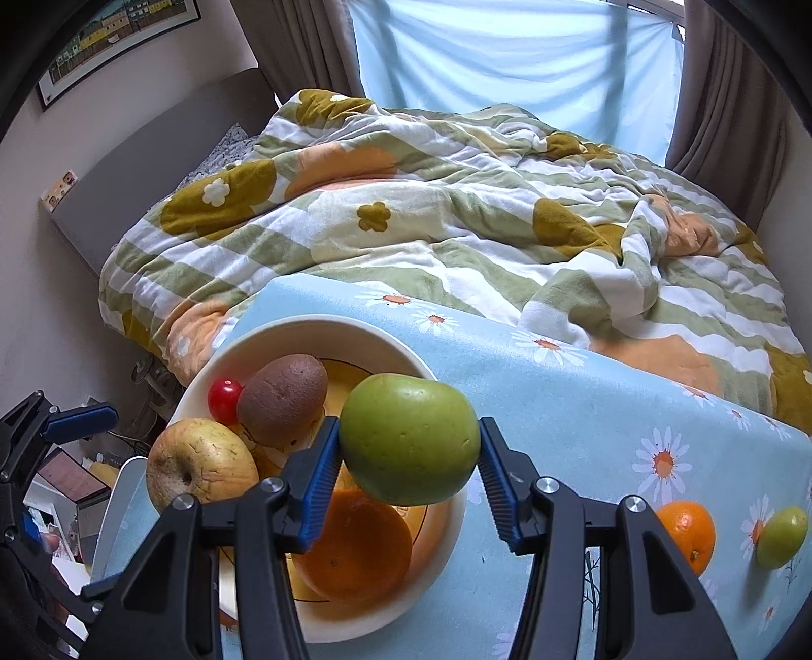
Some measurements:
Compared to 2.5cm, is the green fruit located at 407,431 wider?
(A) Yes
(B) No
(A)
Find the distance between the bowl located at 353,349 and the flowered quilt located at 495,214.
(A) 21.1cm
(B) 4.8cm
(C) 10.1cm
(D) 44.3cm
(D)
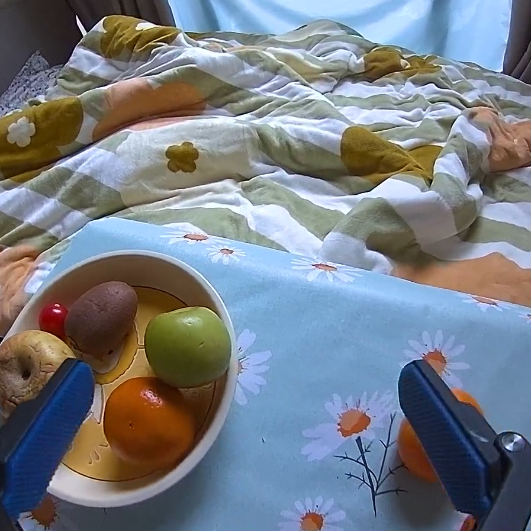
Find the distance between the bowl located at 164,282 and the green fruit located at 187,344.
(A) 10.1cm
(B) 43.3cm
(C) 20.9cm
(A)
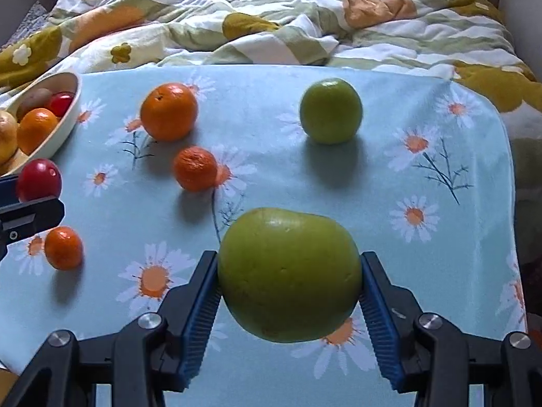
Find the distance between the flowered quilt located at 379,28 and the apple located at 40,178.
(A) 153.9cm
(B) 80.4cm
(B)
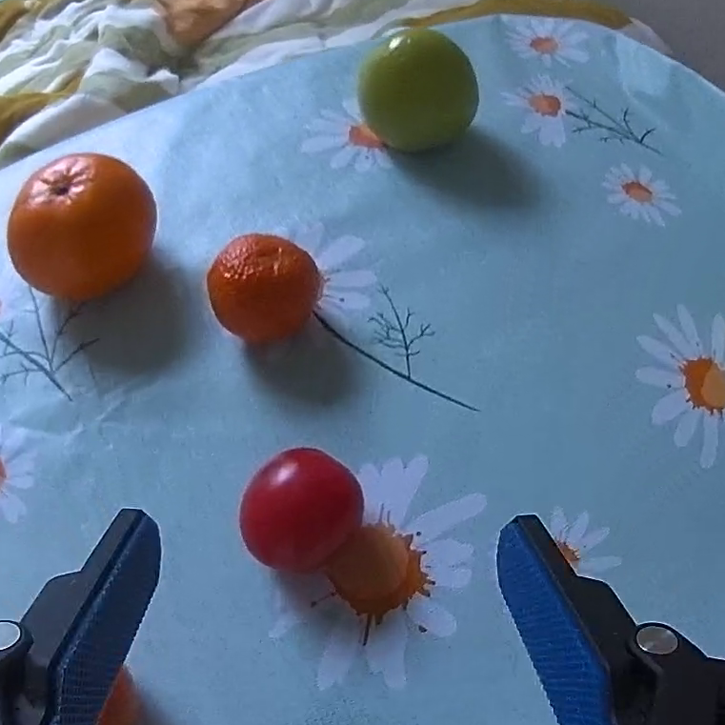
Find the distance between the red cherry tomato located at 300,506 and the orange located at 84,217.
(A) 12.1cm
(B) 7.6cm
(C) 4.8cm
(D) 3.0cm
(A)
